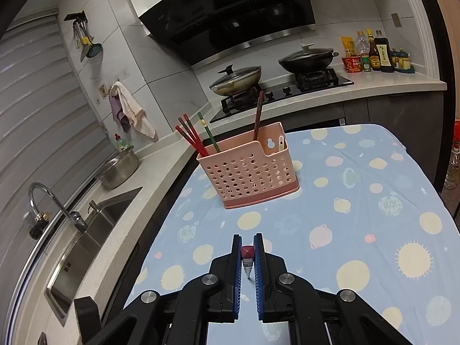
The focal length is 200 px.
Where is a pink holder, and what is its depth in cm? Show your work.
Location: (250, 173)
Edges: (210, 180), (290, 155)
Span in the image = √((290 - 210)² + (180 - 155)²) = 84 px
True span ≈ 17.9 cm
Distance = focal length × true span / span in the image = 200 × 17.9 / 84 = 42.6 cm
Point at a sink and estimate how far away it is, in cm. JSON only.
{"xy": [86, 239], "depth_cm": 64.7}
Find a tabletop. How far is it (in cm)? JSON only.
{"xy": [357, 176], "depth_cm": 38.5}
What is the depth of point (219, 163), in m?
0.392
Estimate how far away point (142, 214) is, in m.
0.510
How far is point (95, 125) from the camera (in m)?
0.882
